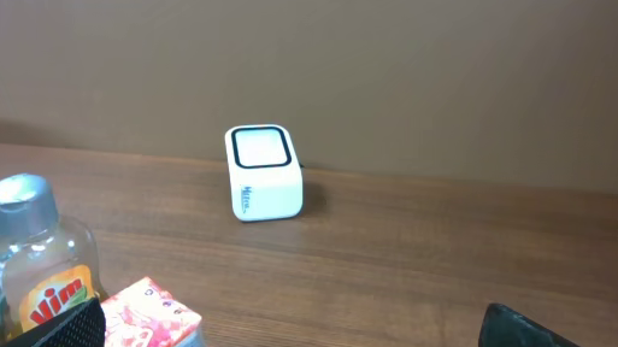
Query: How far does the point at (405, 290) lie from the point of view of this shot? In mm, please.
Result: 380 millimeters
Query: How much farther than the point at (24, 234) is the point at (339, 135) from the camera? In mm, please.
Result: 407 millimeters
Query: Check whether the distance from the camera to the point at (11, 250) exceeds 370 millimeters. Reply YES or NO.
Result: NO
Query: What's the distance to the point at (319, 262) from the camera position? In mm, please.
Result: 417 millimeters
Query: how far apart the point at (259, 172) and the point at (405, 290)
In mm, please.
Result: 214 millimeters
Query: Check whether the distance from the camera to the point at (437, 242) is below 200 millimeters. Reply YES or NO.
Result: NO
